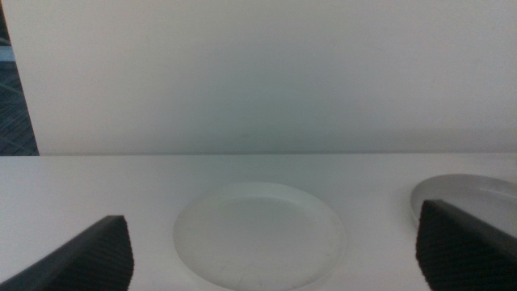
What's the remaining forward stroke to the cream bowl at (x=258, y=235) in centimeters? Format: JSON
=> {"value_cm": 24.2}
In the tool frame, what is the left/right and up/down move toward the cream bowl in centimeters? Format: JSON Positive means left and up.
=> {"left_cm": 0.4, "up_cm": -17.3}
